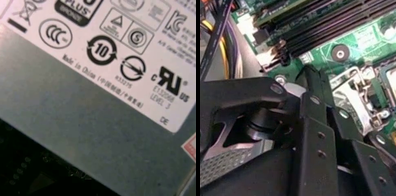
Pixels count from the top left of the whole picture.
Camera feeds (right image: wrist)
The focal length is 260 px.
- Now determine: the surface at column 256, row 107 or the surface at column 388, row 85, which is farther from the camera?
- the surface at column 388, row 85
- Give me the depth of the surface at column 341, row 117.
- 123 mm
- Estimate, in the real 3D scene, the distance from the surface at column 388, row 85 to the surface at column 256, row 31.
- 94 mm
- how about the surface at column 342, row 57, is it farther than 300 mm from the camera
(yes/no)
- no
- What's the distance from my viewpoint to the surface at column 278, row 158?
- 82 mm
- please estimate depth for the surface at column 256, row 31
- 143 mm
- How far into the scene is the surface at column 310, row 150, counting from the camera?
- 82 mm
